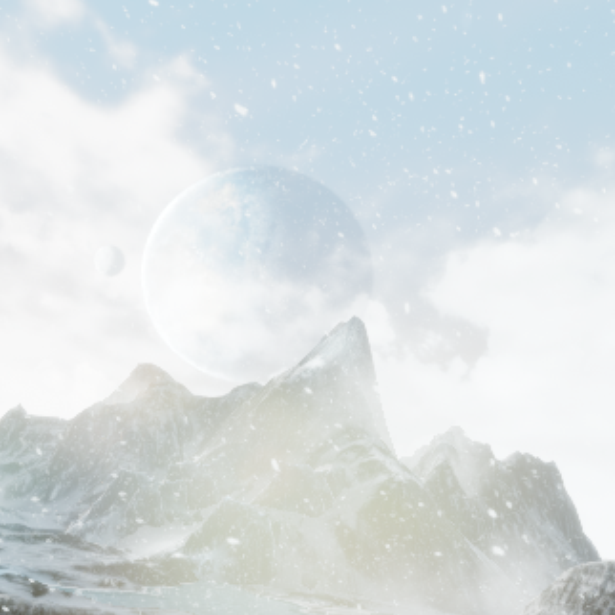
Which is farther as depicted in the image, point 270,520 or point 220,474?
point 220,474

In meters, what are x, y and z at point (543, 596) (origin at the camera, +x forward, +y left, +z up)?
(27.37, -10.28, -12.99)

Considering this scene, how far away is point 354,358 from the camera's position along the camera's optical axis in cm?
8027

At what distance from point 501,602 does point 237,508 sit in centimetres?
2166

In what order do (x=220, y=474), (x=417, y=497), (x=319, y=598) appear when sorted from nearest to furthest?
(x=319, y=598), (x=417, y=497), (x=220, y=474)

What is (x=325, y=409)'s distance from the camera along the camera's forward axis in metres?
71.5

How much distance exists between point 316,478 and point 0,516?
129ft

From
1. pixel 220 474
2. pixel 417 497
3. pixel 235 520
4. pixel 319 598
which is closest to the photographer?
pixel 319 598

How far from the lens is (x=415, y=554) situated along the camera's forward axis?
47.0 metres

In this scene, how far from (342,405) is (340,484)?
53.1ft

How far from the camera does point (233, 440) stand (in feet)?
226

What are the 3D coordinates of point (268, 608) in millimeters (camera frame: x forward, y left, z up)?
(29869, 1942, -15837)

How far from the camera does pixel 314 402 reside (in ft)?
240

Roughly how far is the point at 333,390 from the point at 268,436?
33.3 feet

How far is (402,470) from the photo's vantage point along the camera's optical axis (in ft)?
195

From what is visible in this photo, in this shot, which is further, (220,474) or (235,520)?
(220,474)

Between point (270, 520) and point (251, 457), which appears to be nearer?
point (270, 520)

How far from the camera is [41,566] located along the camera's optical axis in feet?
85.5

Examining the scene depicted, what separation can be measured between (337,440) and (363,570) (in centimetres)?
2064

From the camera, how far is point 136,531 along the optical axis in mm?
49458

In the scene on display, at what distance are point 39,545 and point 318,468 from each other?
2985cm

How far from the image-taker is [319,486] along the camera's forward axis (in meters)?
52.2

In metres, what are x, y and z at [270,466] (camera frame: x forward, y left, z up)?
(64.41, 4.06, -17.59)
